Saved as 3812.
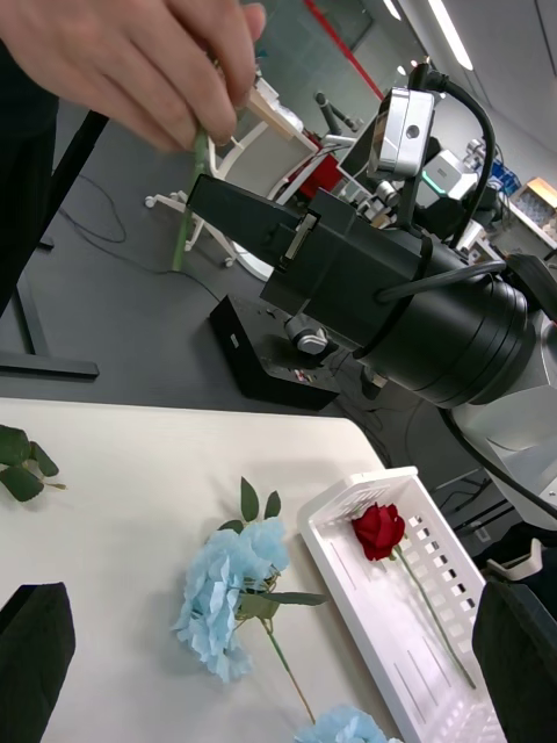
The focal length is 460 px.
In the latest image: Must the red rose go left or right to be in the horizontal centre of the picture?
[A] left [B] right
[A]
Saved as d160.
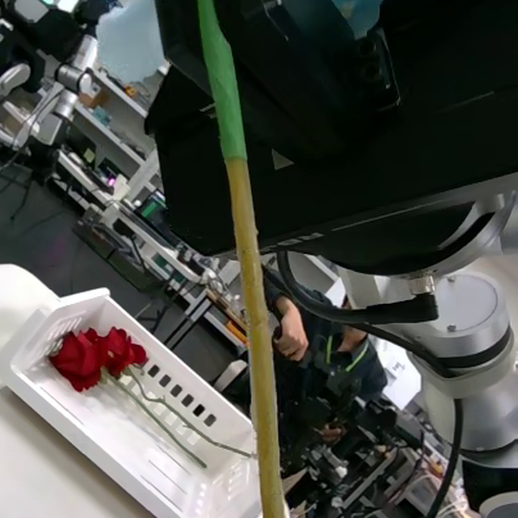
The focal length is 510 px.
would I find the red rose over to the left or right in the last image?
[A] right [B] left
[B]
